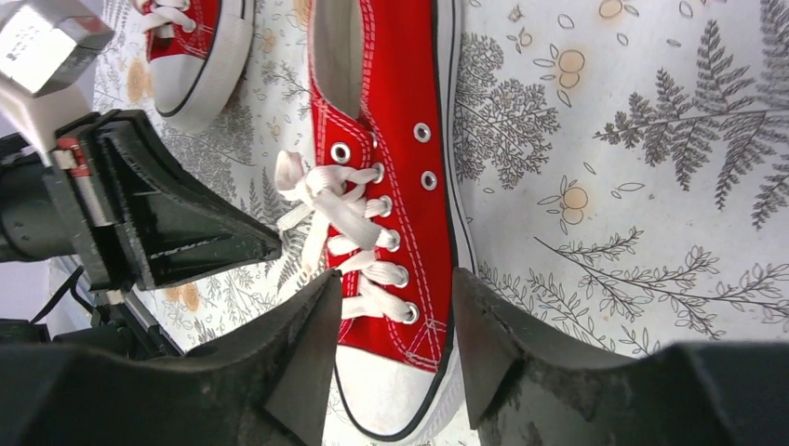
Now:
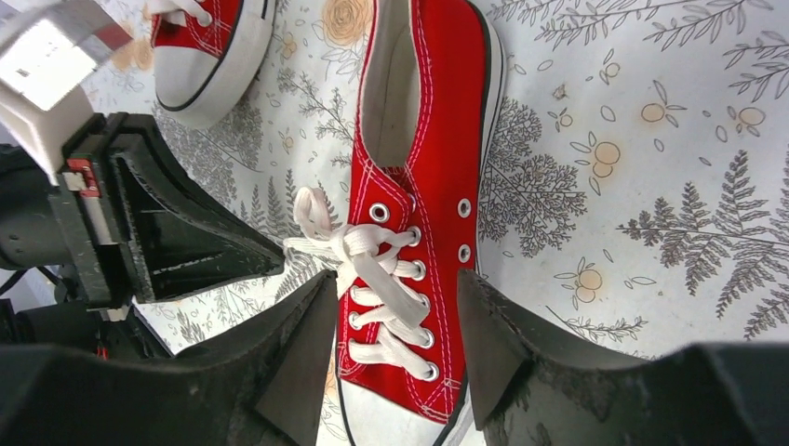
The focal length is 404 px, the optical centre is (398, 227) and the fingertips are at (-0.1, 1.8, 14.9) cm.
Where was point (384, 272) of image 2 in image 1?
[352, 212]
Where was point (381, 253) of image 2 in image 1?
[346, 192]
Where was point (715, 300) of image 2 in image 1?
[713, 190]
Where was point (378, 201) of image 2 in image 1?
[337, 140]
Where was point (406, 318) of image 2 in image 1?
[378, 256]
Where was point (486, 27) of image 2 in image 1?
out of view
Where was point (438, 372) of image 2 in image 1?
[418, 312]
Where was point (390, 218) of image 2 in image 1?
[351, 157]
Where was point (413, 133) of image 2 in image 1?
[360, 64]
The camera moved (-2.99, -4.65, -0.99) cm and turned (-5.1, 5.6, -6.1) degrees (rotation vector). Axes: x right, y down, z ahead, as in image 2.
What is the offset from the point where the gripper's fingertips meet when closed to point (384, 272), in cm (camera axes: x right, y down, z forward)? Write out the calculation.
In image 1: (352, 212)
Lens distortion: small
Corrected for the turn = (352, 212) rotated by (5.1, -5.6, 6.1) degrees = (315, 168)
Disparity in y = 168 - 272 = -104 px
Pixels from centre = 168 - 227 = -59 px
Depth = (focal length * move down - pixels from centre * move ahead) / disparity = (404 * (-4.65) - (-59) * (-0.99)) / (-104) = (-1878.6 - 58.41) / (-104) = -1937.01 / (-104) = 18.6 cm
Right of the camera = (x - centre x) * depth / focal length = (384 - 398) * 18.6 / 404 = -0.6 cm
Down from the camera = (y - centre y) * depth / focal length = (272 - 227) * 18.6 / 404 = 2.1 cm
From the fingertips = (right, down, depth) - fingertips = (-0.6, 2.1, 18.6) - (-0.1, 1.8, 14.9) = (-0.5, 0.3, 3.7) cm
Between the fingers? no
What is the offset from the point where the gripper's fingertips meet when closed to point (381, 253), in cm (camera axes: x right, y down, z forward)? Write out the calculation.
In image 1: (346, 192)
Lens distortion: small
Corrected for the turn = (346, 192) rotated by (5.1, -5.6, 6.1) degrees = (310, 147)
Disparity in y = 147 - 253 = -106 px
Pixels from centre = 147 - 227 = -80 px
Depth = (focal length * move down - pixels from centre * move ahead) / disparity = (404 * (-4.65) - (-80) * (-0.99)) / (-106) = (-1878.6 - 79.2) / (-106) = -1957.8 / (-106) = 18.5 cm
Right of the camera = (x - centre x) * depth / focal length = (381 - 398) * 18.5 / 404 = -0.8 cm
Down from the camera = (y - centre y) * depth / focal length = (253 - 227) * 18.5 / 404 = 1.2 cm
From the fingertips = (right, down, depth) - fingertips = (-0.8, 1.2, 18.5) - (-0.1, 1.8, 14.9) = (-0.7, -0.6, 3.6) cm
Between the fingers? no
